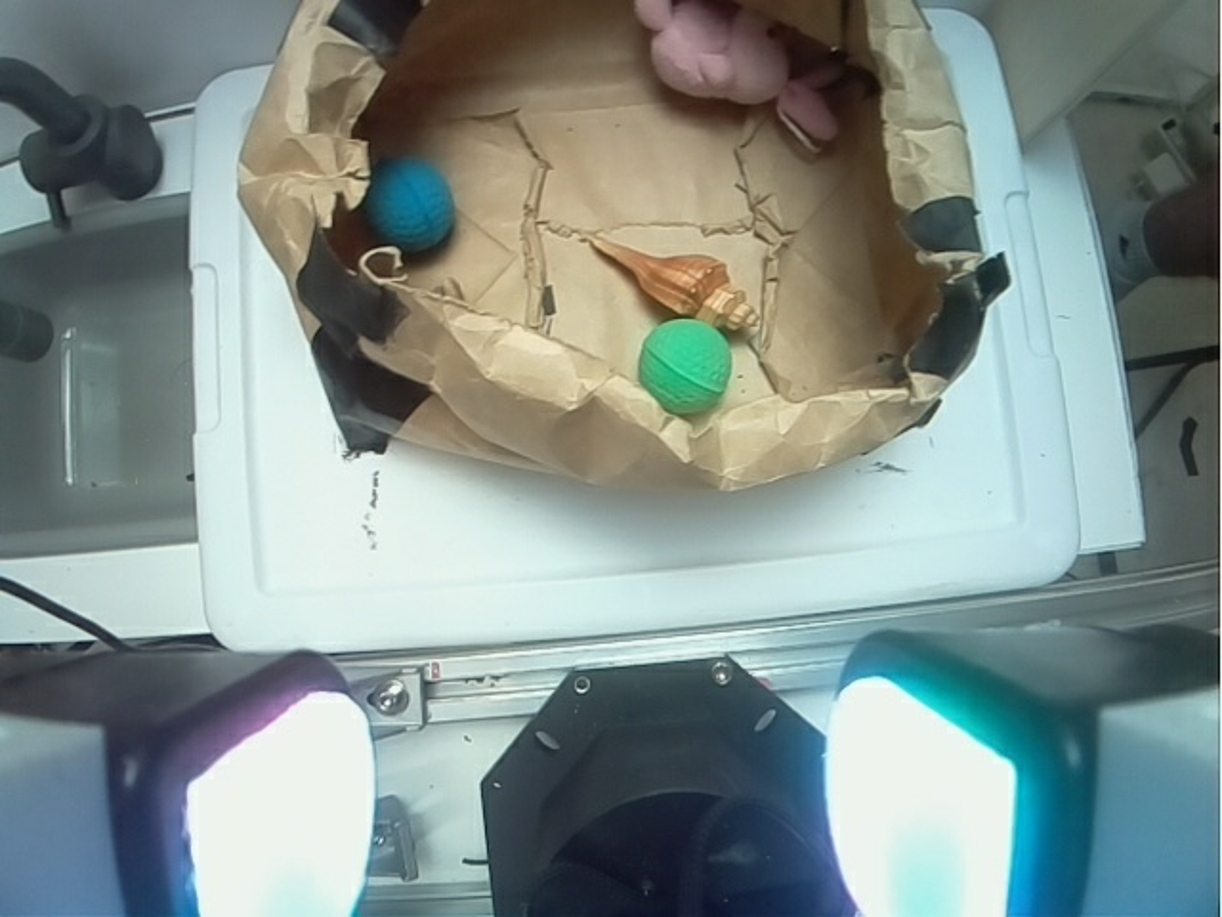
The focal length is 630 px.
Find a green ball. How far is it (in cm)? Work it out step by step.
Position in the image: (684, 354)
Endpoints: (638, 366), (730, 366)
Size in the image = 730 - 638 = 92 px
Actual size ~ 3.8 cm
Depth = focal length * actual size / size in the image = 630 * 3.8 / 92 = 26.0 cm
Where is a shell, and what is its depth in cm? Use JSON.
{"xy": [690, 285], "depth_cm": 27.1}
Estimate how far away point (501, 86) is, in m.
0.304
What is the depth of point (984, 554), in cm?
28.8
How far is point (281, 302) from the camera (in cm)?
30.2
